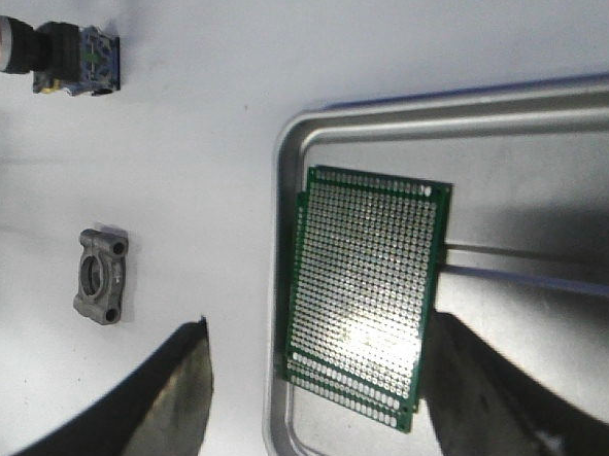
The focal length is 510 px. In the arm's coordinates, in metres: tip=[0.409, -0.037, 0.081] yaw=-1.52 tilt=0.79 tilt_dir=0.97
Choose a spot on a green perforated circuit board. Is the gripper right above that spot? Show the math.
Green perforated circuit board: at (370, 230)
Going straight down, the gripper lands at: (448, 324)
Gap right in the image ≈ -0.028 m
Gap up in the image ≈ 0.033 m
Image right, in the arm's axes = (cos(yaw), sin(yaw)) = (cos(-1.52), sin(-1.52)) = (0.051, -0.999)
Image up, in the arm's axes = (-sin(yaw), cos(yaw)) = (0.999, 0.051)
Move = gap right × image right + gap up × image up = -0.028 × (0.051, -0.999) + 0.033 × (0.999, 0.051) = (0.032, 0.030) m
Goal = tip + move = (0.409, -0.037) + (0.032, 0.030) = (0.441, -0.007) m
Distance to move = √(0.032² + 0.030²) = 0.044 m
Lined up (within 0.02 m)? 0.044 ≥ 0.02, so no
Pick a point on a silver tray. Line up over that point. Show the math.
Silver tray: at (540, 158)
Going straight down, the gripper lands at: (448, 324)
Gap right in the image ≈ 0.033 m
Gap up in the image ≈ 0.051 m
Image right, in the arm's axes = (cos(yaw), sin(yaw)) = (cos(-1.52), sin(-1.52)) = (0.051, -0.999)
Image up, in the arm's axes = (-sin(yaw), cos(yaw)) = (0.999, 0.051)
Move = gap right × image right + gap up × image up = 0.033 × (0.051, -0.999) + 0.051 × (0.999, 0.051) = (0.053, -0.030) m
Goal = tip + move = (0.409, -0.037) + (0.053, -0.030) = (0.462, -0.067) m
Distance to move = √(0.053² + (-0.030)²) = 0.061 m
Lined up before moving (within 0.02 m)? 0.061 ≥ 0.02, so no
